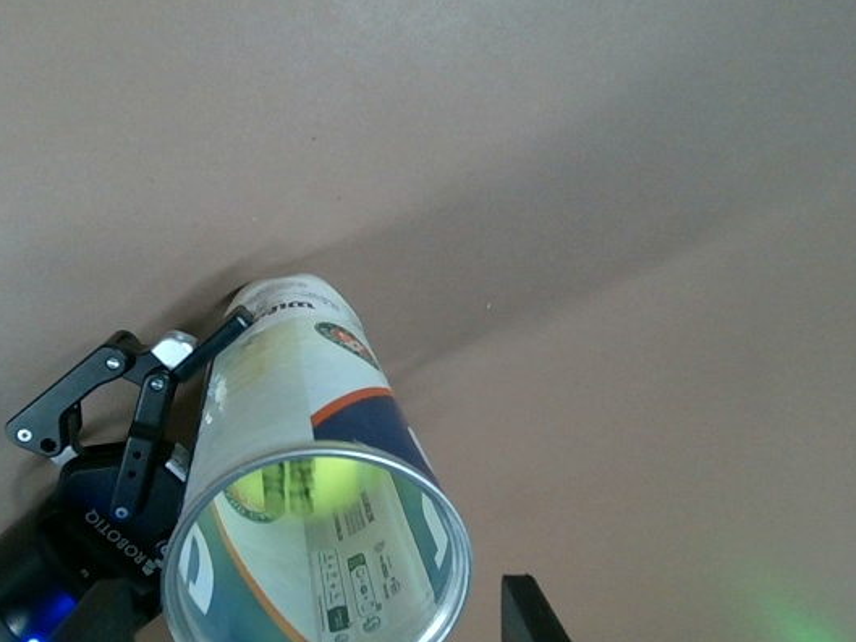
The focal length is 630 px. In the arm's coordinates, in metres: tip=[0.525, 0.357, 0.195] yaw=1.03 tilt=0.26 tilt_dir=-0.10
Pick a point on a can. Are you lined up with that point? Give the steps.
Can: at (317, 568)
Where the gripper would land: (306, 463)
Gap right in the image ~ 0.002 m
Gap up in the image ~ -0.020 m
Image right, in the arm's axes = (cos(yaw), sin(yaw)) = (cos(1.03), sin(1.03)) = (0.515, 0.857)
Image up, in the arm's axes = (-sin(yaw), cos(yaw)) = (-0.857, 0.515)
Move = gap right * image right + gap up * image up = 0.002 * (0.515, 0.857) + (-0.020) * (-0.857, 0.515) = (0.018, -0.009) m
Target = tip + move = (0.525, 0.357) + (0.018, -0.009) = (0.543, 0.348) m
Distance to move = sqrt(0.018**2 + (-0.009)**2) = 0.02012 m
Lined up (within 0.02 m)? 0.02012 >= 0.02, so no
